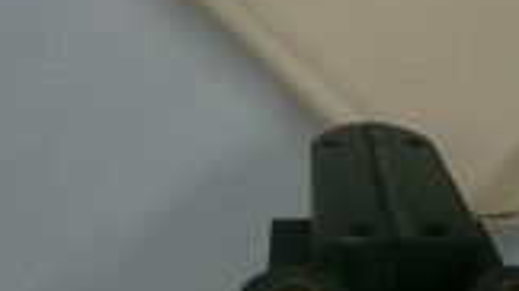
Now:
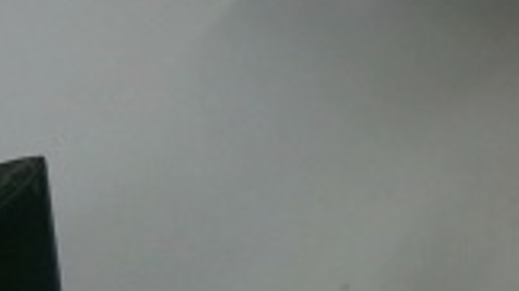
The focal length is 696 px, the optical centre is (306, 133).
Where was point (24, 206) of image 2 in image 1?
on the gripper
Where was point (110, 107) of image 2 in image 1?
out of view
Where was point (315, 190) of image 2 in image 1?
out of view
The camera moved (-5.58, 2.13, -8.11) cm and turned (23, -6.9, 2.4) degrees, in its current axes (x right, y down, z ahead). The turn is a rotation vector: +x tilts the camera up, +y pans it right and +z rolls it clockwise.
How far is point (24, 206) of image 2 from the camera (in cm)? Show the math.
Match in image 1: it moves with the camera, so can't triangulate
Depth ≈ 8.6 cm
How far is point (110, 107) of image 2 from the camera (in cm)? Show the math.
Match in image 1: out of view, so can't triangulate
Depth ≈ 22.5 cm
